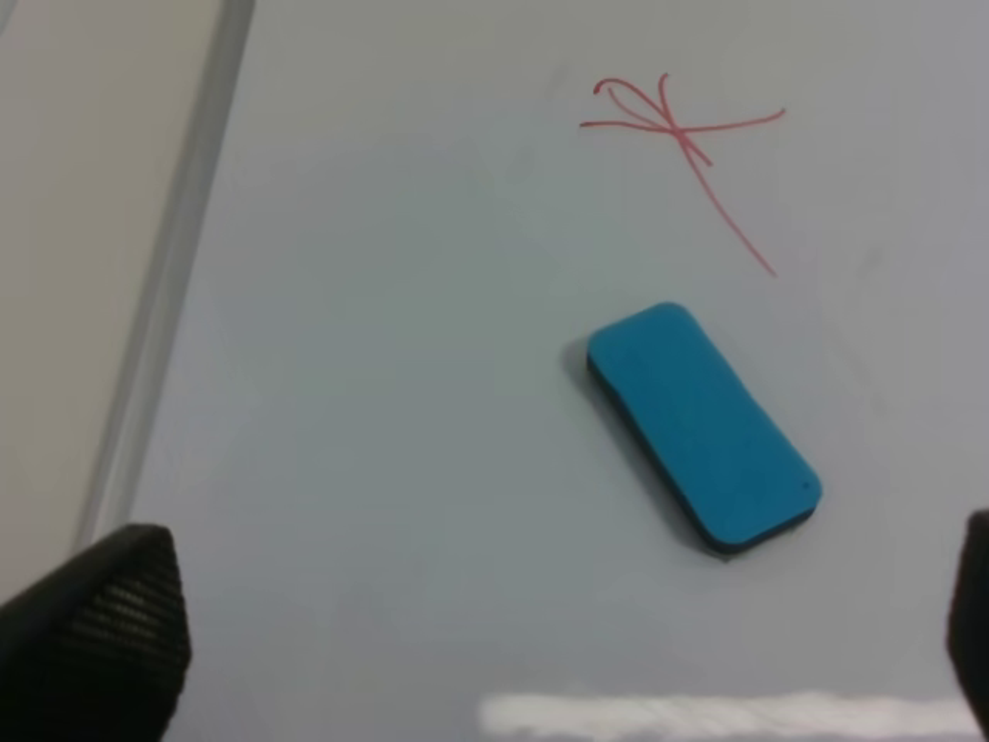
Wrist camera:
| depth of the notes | 45.1 centimeters. |
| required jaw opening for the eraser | 4.8 centimeters. |
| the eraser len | 10.4 centimeters. |
